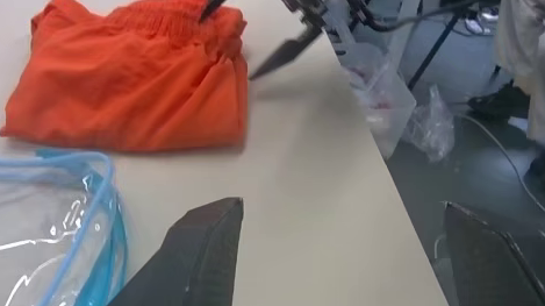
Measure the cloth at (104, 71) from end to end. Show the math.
Actual span ≈ 16.9 cm
Opposite edges: (23, 71), (246, 71)
Span in the image = 246 − 23 = 223 px
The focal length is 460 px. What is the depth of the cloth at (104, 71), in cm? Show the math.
Distance = focal length × actual span ÷ span in the image = 460 × 16.9 ÷ 223 = 34.9 cm
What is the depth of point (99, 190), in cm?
28.3
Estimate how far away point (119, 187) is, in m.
0.294
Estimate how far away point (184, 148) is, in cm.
33.2
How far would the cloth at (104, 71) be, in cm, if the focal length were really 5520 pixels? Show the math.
Distance = focal length × actual span ÷ span in the image = 5520 × 16.9 ÷ 223 = 418.3 cm
